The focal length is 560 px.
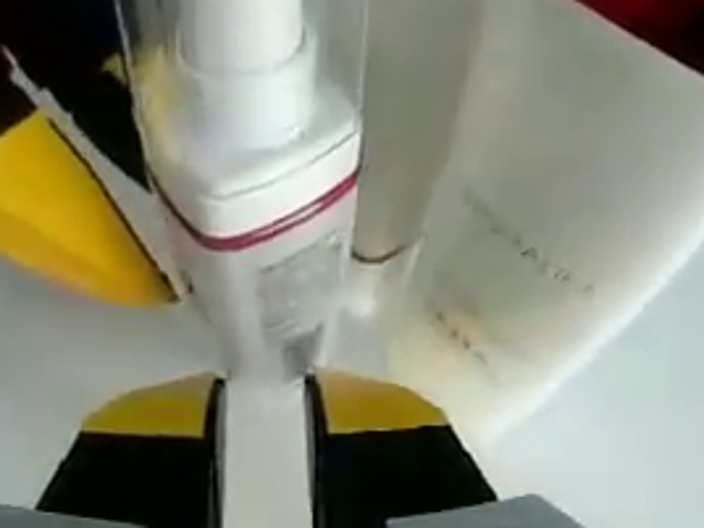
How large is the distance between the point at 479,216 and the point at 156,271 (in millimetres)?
61

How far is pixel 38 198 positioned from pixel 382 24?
6.5 cm

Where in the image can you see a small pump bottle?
[240, 122]

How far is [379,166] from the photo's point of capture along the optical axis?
0.342 ft

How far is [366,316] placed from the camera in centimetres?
15.8

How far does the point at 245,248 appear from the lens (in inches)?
3.01

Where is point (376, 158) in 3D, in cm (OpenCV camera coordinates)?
(0.5, -1.9, 10.3)

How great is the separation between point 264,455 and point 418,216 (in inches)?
2.87

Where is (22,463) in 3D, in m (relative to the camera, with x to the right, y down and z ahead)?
(-0.085, 0.060, 0.127)

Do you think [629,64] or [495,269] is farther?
[495,269]

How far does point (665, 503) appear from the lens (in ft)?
0.44

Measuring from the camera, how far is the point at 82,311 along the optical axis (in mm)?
152

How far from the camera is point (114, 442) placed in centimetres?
8.4

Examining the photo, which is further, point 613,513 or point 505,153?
point 613,513

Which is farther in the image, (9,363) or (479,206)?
(9,363)

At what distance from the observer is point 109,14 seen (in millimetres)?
107

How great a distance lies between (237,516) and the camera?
12.8 cm

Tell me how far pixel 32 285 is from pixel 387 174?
11.9 cm
